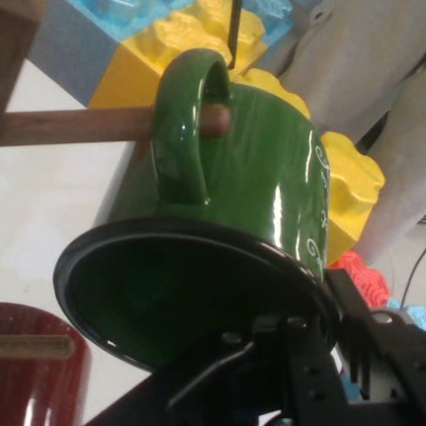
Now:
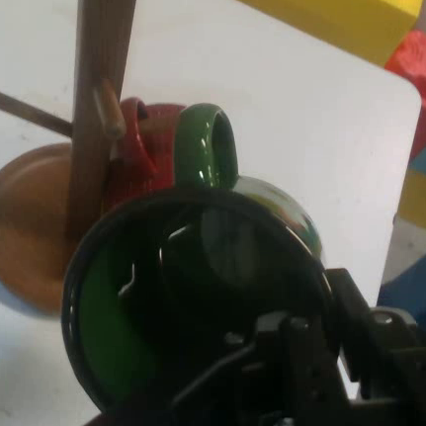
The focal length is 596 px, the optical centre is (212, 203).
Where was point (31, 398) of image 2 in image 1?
out of view
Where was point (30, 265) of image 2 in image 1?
out of view
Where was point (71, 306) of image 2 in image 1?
moved
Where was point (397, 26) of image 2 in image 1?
[336, 244]
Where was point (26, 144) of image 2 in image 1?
out of view
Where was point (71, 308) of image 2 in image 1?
moved
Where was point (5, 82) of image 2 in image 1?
out of view
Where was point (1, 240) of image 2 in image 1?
out of view
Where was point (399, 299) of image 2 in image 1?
out of view
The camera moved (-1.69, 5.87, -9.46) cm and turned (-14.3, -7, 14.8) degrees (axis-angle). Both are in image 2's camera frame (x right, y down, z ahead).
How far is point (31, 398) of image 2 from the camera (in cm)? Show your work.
Same point in image 1: out of view, so can't triangulate
Estimated depth ≈ 40.8 cm
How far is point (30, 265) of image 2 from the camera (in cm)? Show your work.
Same point in image 1: out of view, so can't triangulate
Estimated depth ≈ 43.8 cm
